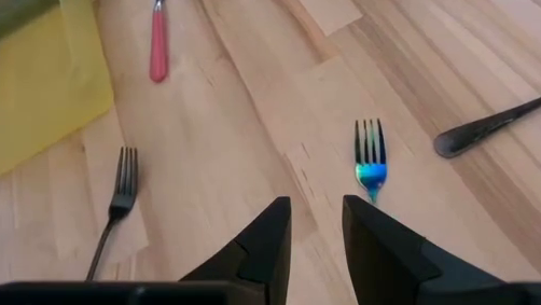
Q1. What is the distance between the camera and pixel <380, 297>? No need to be exact.
A1. approx. 8 cm

Q2. Pixel <415, 55>: how much farther than pixel <510, 294>? No need to be exact.
A2. approx. 26 cm

Q3. What's the camera depth reading for pixel <144, 268>? No need to be exact.
A3. approx. 30 cm

Q4. What's the distance from my viewpoint to pixel <521, 116>? No need to be exact.
A4. approx. 25 cm

Q5. At what distance from the camera does pixel <417, 29> appear? No need to be exact.
A5. approx. 31 cm

Q6. i need the depth for pixel <444, 51>
No need to be exact.
A6. approx. 30 cm

Q7. Pixel <144, 268> is how far from pixel <444, 51>? No need to be exact.
A7. approx. 32 cm

Q8. Could you work out the distance between pixel <380, 297> and pixel <417, 29>? No need to be exact.
A8. approx. 30 cm

